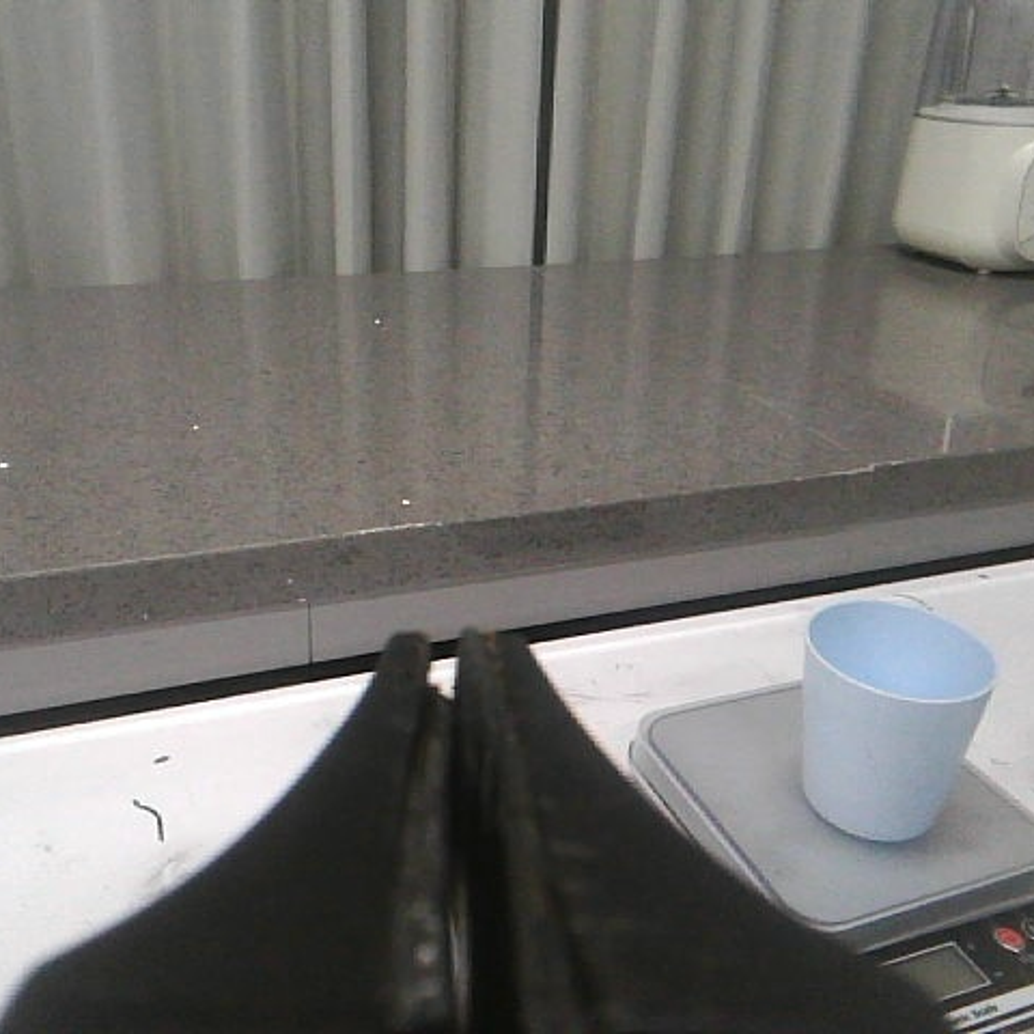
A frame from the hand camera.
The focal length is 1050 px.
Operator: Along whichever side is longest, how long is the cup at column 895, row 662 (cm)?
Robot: 10.1 cm
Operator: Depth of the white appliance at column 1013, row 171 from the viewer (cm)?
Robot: 115.7 cm
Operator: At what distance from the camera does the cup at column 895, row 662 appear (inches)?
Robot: 18.5 in
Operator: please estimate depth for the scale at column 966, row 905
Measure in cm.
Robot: 43.9 cm
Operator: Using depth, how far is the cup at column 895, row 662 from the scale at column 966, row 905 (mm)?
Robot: 101 mm
